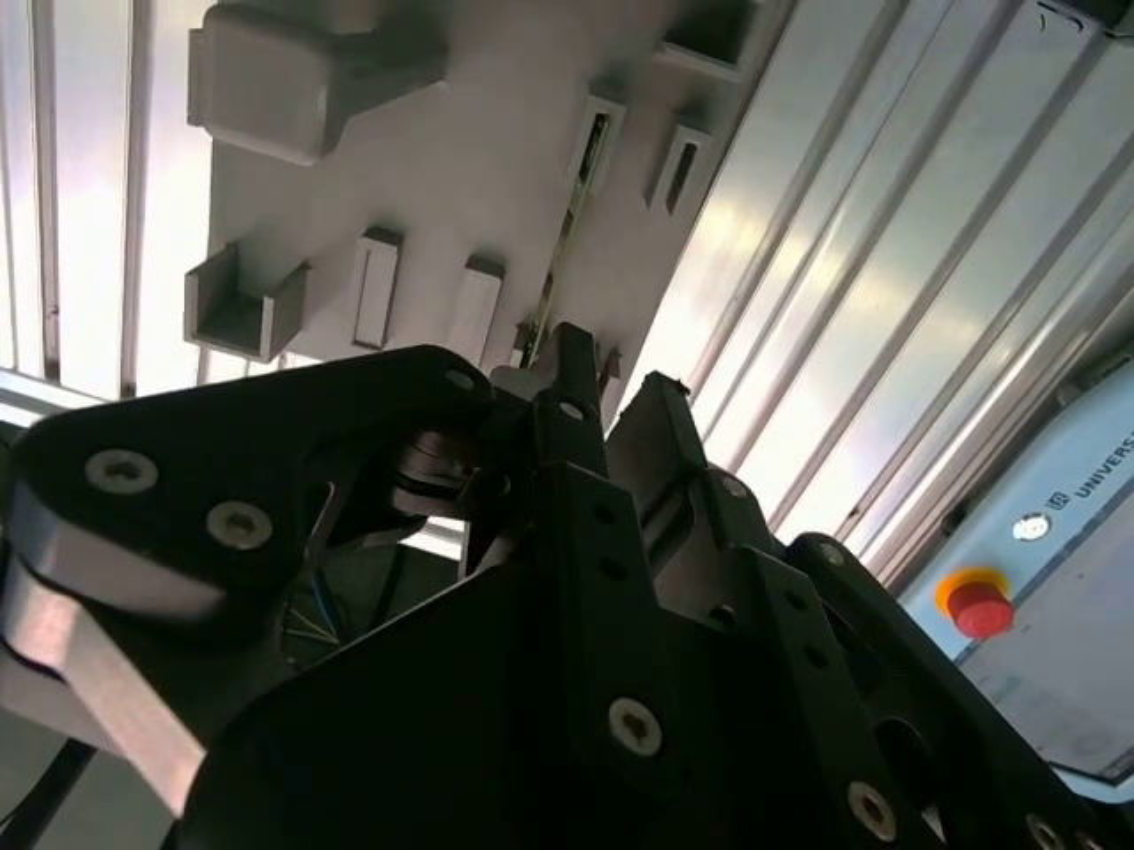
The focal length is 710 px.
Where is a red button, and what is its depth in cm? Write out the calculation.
Position in the image: (982, 611)
Endpoints: (972, 583), (990, 637)
Apparent span = √((990 - 972)² + (637 - 583)²) = 57 px
Real span ≈ 2.9 cm
Depth = focal length × real span / apparent span = 710 × 2.9 / 57 = 36.1 cm
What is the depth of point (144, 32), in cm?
28.1
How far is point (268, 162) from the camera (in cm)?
29.8
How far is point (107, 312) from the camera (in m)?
0.348
